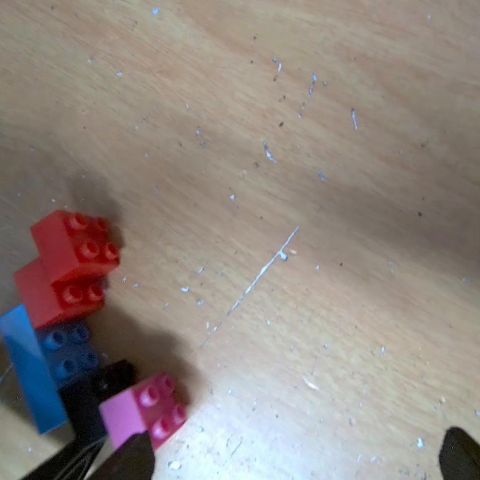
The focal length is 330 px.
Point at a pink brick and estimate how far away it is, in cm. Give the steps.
Position in the image: (144, 408)
Edges: (132, 386), (158, 447)
Apparent size = √((158 - 132)² + (447 - 386)²) = 66 px
Actual size ≈ 3.4 cm
Distance = focal length × actual size / apparent size = 330 × 3.4 / 66 = 17.0 cm
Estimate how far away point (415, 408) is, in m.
0.172
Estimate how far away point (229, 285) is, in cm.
19.2
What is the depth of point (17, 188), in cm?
21.9
